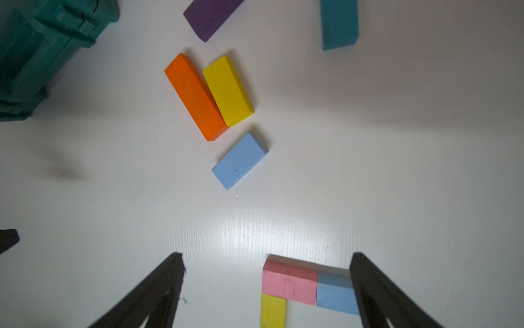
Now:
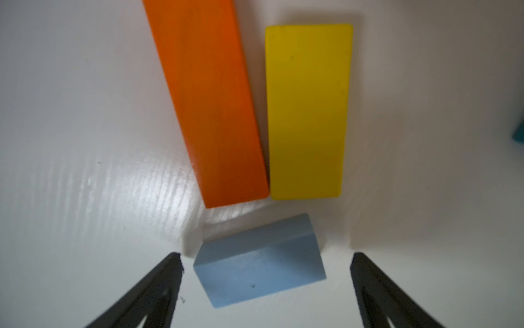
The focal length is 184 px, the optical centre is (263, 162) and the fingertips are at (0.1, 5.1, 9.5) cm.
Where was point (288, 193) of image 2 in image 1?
[232, 120]
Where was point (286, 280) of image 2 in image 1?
[249, 161]
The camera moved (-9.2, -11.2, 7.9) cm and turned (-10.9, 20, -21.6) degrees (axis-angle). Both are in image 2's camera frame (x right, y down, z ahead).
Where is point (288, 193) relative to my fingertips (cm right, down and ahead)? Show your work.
Match in image 1: (232, 120)
Lens distortion: small
Corrected for the turn = (232, 120) rotated by (10.9, -20, 21.6) degrees = (185, 50)
Shift in y = 50 - 193 = -143 px
Pixels from centre = 50 - 162 = -112 px
Depth = (focal length · move down - pixels from centre · move ahead) / shift = (184 · (-11.2) - (-112) · 7.9) / (-143) = (-2060.8 - (-884.8)) / (-143) = -1176 / (-143) = 8.2 cm
Right of the camera = (x - centre x) · depth / focal length = (288 - 263) · 8.2 / 184 = 1.1 cm
Down from the camera = (y - centre y) · depth / focal length = (193 - 162) · 8.2 / 184 = 1.4 cm
From the fingertips = (right, down, depth) - fingertips = (1.1, 1.4, 8.2) - (0.1, 5.1, 9.5) = (1.0, -3.7, -1.3) cm
Is that point where the fingertips would close? no
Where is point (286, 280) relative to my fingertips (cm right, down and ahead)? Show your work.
Match in image 1: (249, 161)
Lens distortion: small
Corrected for the turn = (249, 161) rotated by (10.9, -20, 21.6) degrees = (189, 105)
Shift in y = 105 - 280 = -175 px
Pixels from centre = 105 - 162 = -57 px
Depth = (focal length · move down - pixels from centre · move ahead) / shift = (184 · (-11.2) - (-57) · 7.9) / (-175) = (-2060.8 - (-450.3)) / (-175) = -1610.5 / (-175) = 9.2 cm
Right of the camera ≈ 1.2 cm
Down from the camera ≈ 5.5 cm
From the fingertips = (right, down, depth) - fingertips = (1.2, 5.5, 9.2) - (0.1, 5.1, 9.5) = (1.1, 0.4, -0.3) cm
Is that point where the fingertips would close? yes
